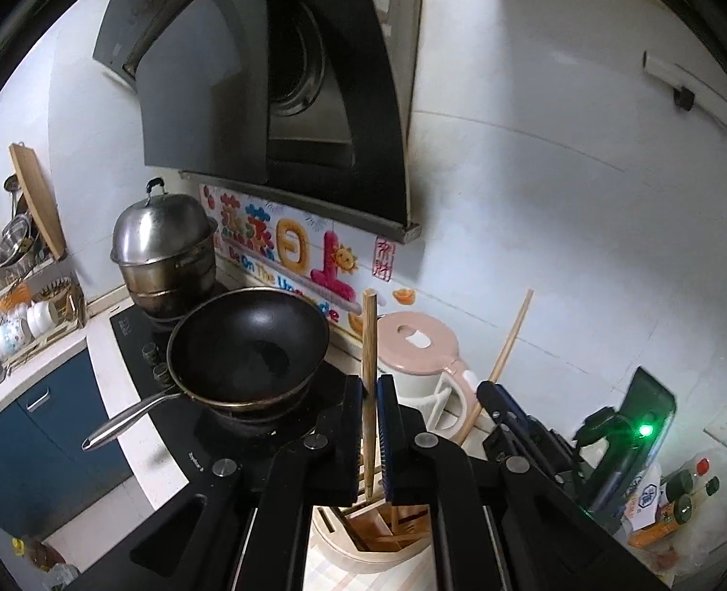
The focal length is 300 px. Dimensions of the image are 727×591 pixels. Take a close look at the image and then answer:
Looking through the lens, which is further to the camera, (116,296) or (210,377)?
(116,296)

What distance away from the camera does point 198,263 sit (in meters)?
0.639

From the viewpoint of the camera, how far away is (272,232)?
71.7cm

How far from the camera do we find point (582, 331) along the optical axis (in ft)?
1.151

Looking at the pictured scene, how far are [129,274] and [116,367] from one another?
248 mm

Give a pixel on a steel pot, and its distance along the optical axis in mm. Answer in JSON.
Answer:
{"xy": [165, 253], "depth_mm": 553}

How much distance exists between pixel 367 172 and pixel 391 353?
24.1 centimetres

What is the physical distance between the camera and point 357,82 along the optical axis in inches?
10.12

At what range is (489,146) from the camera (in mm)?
337

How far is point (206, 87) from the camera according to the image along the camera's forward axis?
282 mm

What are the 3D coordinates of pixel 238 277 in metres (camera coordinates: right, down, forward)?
(-0.413, -0.060, 0.909)

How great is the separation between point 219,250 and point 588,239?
1.060m

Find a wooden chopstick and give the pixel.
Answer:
(369, 344)

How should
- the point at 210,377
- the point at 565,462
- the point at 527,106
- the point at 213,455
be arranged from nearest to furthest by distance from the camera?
the point at 565,462 < the point at 527,106 < the point at 213,455 < the point at 210,377

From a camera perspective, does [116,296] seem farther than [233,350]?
Yes

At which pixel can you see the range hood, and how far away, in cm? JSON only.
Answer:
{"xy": [287, 90], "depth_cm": 34.7}

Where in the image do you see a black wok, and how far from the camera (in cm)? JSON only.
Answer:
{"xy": [249, 349], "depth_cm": 59.0}

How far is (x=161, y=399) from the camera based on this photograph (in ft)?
1.195

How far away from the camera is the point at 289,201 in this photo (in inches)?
19.72

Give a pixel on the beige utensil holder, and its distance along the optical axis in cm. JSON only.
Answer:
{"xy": [363, 557], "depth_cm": 18.9}

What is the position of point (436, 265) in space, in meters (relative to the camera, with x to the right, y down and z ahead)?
(0.120, -0.049, 0.474)

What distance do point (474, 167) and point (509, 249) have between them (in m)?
0.127
